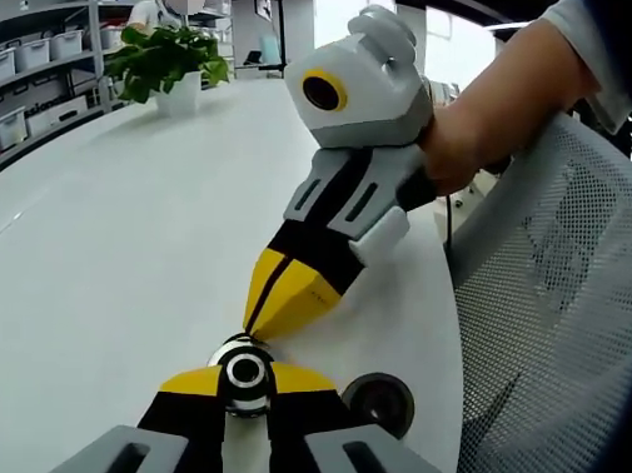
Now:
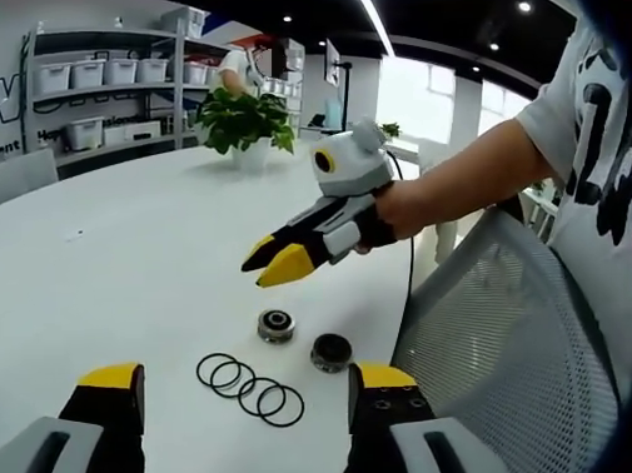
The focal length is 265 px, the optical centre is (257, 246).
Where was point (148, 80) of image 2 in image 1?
[64, 55]
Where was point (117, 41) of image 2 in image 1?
[26, 26]
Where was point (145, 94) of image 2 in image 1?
[65, 72]
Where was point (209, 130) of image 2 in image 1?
[124, 81]
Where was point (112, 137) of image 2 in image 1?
[37, 125]
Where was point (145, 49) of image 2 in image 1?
[59, 26]
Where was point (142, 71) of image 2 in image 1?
[56, 48]
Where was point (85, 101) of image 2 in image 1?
[4, 97]
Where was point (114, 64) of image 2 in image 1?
[25, 48]
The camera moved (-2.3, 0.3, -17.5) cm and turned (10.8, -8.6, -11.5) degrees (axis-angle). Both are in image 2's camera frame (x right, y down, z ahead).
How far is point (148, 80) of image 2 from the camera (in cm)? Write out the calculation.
Match in image 1: (64, 55)
Lens distortion: too large to triangulate
Estimated depth ≈ 194.0 cm
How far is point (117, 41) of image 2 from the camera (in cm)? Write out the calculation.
Match in image 1: (26, 26)
Lens distortion: too large to triangulate
Estimated depth ≈ 172.9 cm
